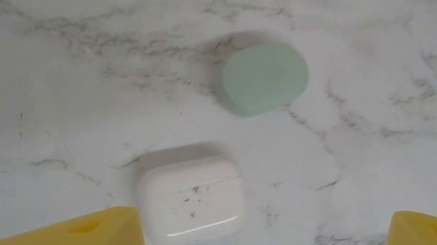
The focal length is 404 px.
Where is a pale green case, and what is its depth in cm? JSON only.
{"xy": [266, 77], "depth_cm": 24.8}
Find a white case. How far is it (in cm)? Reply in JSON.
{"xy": [190, 195], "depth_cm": 21.9}
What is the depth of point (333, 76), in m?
0.297
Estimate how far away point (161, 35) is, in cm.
25.5
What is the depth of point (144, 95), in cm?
24.1
